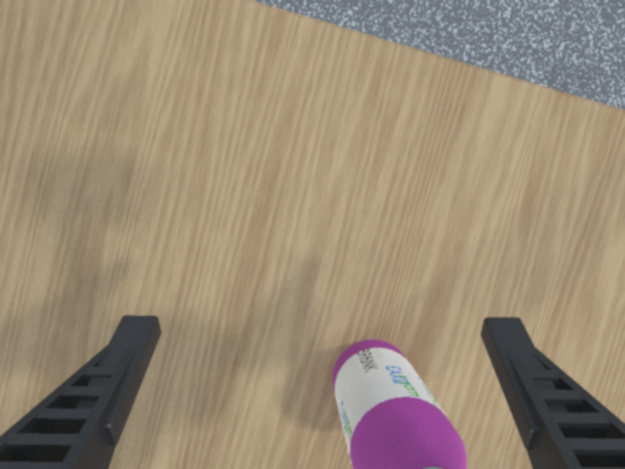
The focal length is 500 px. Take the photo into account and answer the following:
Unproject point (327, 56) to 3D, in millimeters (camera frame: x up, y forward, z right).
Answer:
(96, 266, 8)

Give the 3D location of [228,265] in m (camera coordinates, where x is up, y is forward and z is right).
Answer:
(-0.017, 0.274, -0.047)

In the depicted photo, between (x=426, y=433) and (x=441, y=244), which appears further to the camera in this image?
(x=441, y=244)

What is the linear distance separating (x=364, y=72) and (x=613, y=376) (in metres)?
0.23

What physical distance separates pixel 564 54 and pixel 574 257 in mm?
818

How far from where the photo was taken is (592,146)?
0.915ft

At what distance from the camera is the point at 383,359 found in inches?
9.88

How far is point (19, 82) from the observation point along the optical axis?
0.26 meters

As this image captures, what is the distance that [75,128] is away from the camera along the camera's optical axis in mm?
262

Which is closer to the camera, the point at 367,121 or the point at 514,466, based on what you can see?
the point at 367,121

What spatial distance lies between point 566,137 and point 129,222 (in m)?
0.25

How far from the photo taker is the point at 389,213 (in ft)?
0.91

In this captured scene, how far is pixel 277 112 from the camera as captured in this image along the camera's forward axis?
0.876 ft

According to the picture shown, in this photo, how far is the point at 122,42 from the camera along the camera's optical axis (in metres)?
0.26

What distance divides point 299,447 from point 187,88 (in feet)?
0.69

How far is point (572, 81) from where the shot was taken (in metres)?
0.95

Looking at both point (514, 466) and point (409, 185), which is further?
point (514, 466)
